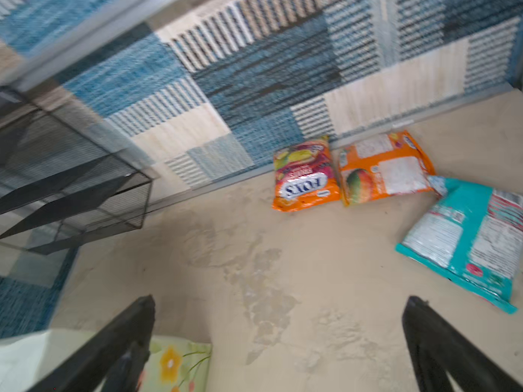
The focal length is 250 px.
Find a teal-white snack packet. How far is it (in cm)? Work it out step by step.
Position in the image: (466, 239)
Endpoints: (454, 282), (497, 189)
Size in the image = √((497 − 454)² + (282 − 189)²) = 102 px
Real size ≈ 12.8 cm
Distance from the camera = focal length × real size / size in the image = 250 × 12.8 / 102 = 31.4 cm
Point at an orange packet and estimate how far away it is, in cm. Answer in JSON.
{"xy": [383, 165], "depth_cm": 43.9}
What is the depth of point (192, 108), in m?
0.518
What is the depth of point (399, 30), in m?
0.418
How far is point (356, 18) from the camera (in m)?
0.403
